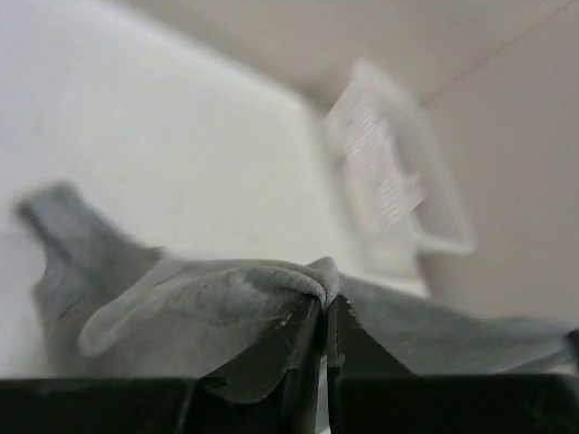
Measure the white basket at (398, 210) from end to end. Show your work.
Physical size: about 35.2 cm
Opposite edges: (358, 60), (423, 252)
Size in pixels = sqrt((423 - 358)^2 + (252 - 60)^2) = 203 px
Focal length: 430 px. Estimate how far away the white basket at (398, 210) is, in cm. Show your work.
Distance = focal length * physical size / size in pixels = 430 * 35.2 / 203 = 74.6 cm
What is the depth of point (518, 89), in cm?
80.2
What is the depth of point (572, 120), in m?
0.741
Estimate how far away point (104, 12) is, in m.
0.514
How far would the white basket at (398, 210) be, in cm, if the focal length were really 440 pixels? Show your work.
Distance = focal length * physical size / size in pixels = 440 * 35.2 / 203 = 76.3 cm
